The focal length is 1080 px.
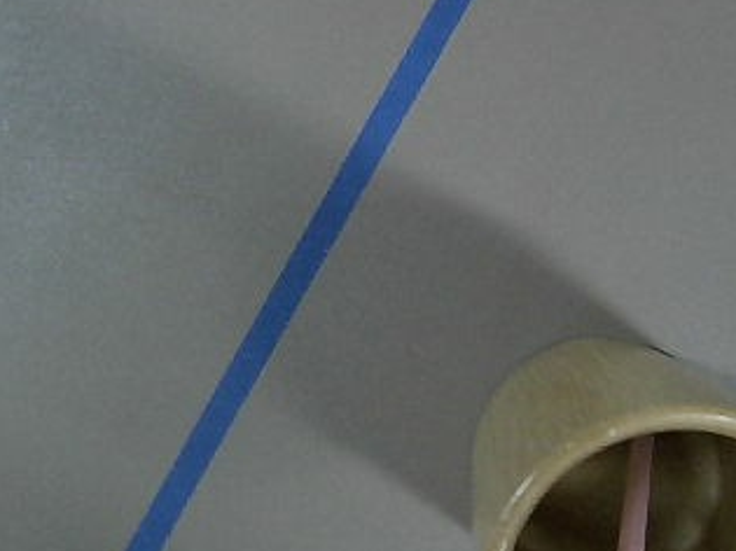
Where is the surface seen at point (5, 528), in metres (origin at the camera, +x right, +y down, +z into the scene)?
(-0.117, 0.082, 0.356)

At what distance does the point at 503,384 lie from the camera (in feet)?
1.11

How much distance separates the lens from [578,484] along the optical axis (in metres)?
0.33

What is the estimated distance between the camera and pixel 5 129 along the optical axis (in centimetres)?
35.2

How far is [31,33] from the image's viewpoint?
1.149 feet

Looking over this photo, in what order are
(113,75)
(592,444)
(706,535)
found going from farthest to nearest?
(113,75) → (706,535) → (592,444)

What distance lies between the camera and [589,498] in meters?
0.33

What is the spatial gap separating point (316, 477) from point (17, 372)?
103 millimetres

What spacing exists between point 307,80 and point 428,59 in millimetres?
40

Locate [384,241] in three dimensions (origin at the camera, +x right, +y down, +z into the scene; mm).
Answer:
(5, -11, 343)

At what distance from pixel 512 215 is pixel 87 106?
14.2 centimetres

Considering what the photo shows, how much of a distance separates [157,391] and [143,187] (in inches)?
2.58

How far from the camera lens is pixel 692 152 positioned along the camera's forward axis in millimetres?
334

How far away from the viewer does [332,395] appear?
346 mm

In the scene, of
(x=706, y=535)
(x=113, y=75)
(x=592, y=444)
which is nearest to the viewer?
(x=592, y=444)

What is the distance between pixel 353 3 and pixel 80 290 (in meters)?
0.13

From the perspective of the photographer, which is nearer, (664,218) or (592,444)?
(592,444)

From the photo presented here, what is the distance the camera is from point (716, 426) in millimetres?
214

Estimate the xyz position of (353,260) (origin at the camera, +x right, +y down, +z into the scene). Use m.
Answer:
(-0.004, -0.005, 0.344)

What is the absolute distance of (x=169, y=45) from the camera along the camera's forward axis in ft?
1.14

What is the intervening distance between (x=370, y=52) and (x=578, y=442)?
16.8 centimetres

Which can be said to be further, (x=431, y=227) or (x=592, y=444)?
(x=431, y=227)
